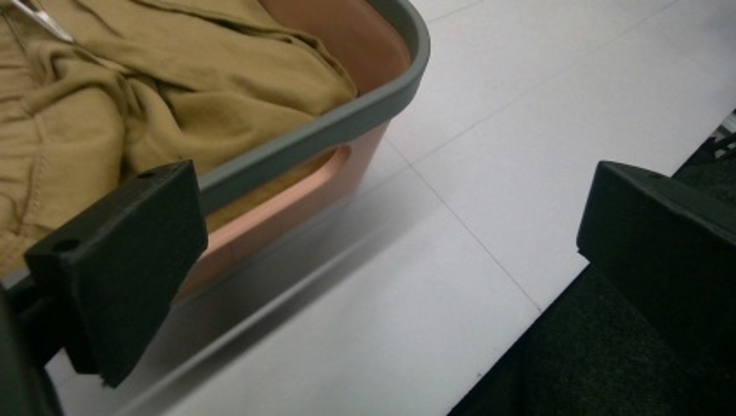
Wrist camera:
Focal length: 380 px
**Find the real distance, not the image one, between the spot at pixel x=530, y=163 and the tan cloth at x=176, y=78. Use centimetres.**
About 21 centimetres apart.

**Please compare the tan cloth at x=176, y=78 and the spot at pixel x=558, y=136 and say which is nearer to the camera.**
The tan cloth at x=176, y=78 is nearer the lens.

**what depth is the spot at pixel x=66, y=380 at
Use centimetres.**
The camera is 15 centimetres from the spot at pixel x=66, y=380.

